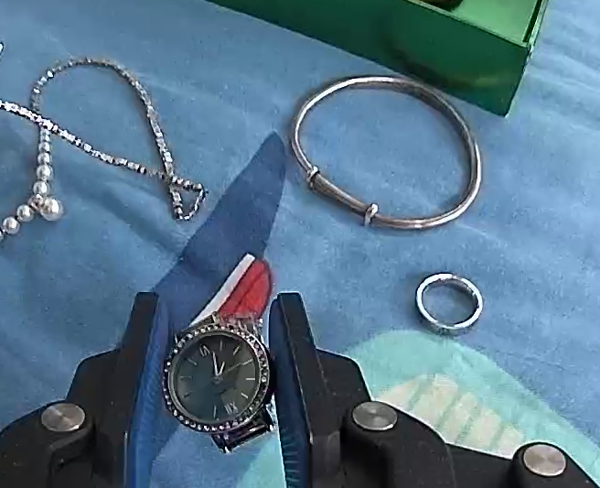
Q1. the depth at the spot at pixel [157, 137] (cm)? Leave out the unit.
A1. 19.5

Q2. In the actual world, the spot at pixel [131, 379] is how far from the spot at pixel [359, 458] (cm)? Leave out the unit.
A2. 3.9

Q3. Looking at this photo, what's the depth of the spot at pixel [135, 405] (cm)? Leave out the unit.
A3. 8.4

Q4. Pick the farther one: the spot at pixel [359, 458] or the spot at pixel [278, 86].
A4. spot at pixel [278, 86]

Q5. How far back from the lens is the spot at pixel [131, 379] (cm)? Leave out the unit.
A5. 9.0

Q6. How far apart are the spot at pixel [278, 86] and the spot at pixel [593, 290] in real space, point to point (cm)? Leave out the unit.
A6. 13.9

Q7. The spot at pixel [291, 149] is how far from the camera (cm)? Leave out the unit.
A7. 19.7

